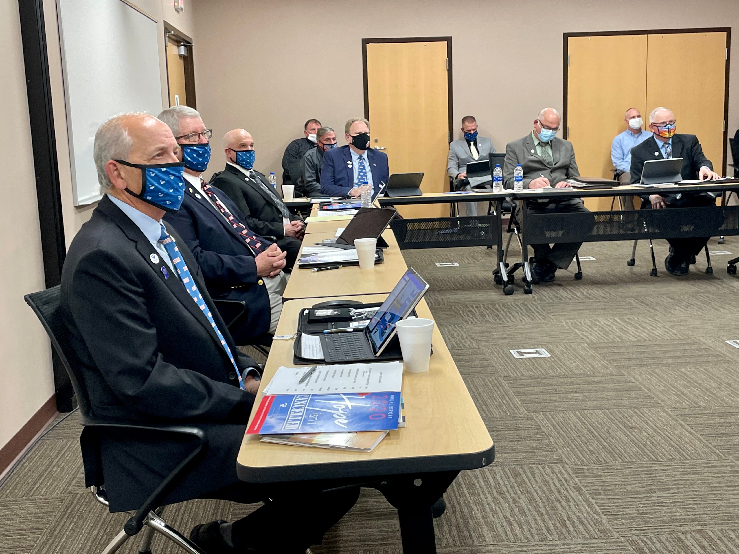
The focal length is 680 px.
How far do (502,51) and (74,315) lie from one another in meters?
7.95

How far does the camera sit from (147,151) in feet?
5.78

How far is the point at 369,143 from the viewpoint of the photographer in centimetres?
732

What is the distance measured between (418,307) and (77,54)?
2.79 metres

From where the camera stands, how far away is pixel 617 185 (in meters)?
5.04

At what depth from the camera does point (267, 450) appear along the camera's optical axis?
1178mm

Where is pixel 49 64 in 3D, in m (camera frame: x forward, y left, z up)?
(3.30, 1.55, 1.03)

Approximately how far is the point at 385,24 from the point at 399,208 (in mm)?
2256

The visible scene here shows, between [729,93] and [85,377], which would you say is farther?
[729,93]

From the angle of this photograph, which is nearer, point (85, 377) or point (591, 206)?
point (85, 377)

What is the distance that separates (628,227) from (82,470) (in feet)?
13.3

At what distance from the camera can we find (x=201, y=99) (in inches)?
328

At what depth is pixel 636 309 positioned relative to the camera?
450cm

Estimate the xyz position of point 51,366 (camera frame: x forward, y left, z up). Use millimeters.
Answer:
(3121, 1456, -408)

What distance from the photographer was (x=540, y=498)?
223cm

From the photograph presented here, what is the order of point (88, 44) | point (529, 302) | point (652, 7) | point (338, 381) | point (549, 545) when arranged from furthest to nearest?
1. point (652, 7)
2. point (529, 302)
3. point (88, 44)
4. point (549, 545)
5. point (338, 381)

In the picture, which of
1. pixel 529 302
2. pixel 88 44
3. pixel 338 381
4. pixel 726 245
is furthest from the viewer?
pixel 726 245

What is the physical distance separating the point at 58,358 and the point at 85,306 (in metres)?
1.97

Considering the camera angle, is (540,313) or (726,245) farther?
(726,245)

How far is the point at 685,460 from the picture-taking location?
2438 mm

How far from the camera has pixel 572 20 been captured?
27.7 ft

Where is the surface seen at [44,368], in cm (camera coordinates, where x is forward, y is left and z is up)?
(304, 145, -41)

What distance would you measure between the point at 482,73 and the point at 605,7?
171 centimetres
